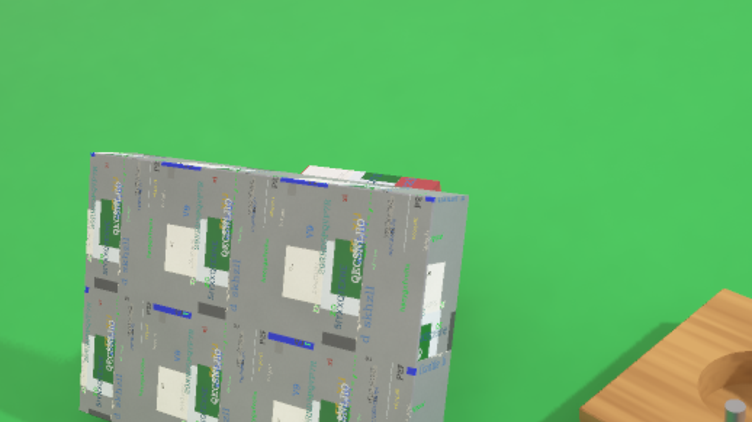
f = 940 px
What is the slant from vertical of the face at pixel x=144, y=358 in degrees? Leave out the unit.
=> 31
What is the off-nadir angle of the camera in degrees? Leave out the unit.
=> 58
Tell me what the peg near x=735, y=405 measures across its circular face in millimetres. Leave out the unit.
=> 6
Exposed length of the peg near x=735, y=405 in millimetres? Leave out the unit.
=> 24
